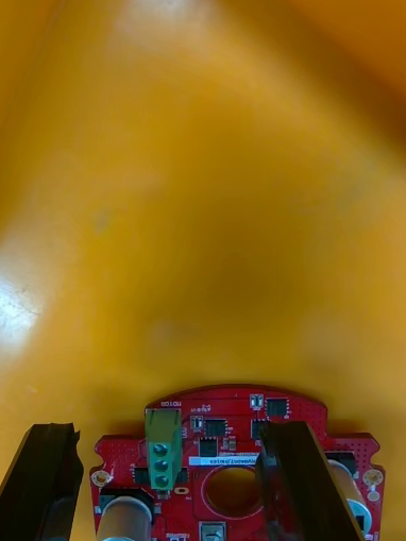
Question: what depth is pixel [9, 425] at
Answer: around 13.5 centimeters

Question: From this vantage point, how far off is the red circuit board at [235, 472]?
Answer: around 14.2 centimeters

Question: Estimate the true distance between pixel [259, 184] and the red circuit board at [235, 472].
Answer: around 9.5 centimeters

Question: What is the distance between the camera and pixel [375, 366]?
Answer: around 12.6 centimeters

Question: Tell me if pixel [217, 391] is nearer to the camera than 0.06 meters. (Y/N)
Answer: N

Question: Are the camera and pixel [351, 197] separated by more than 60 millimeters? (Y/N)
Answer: Y

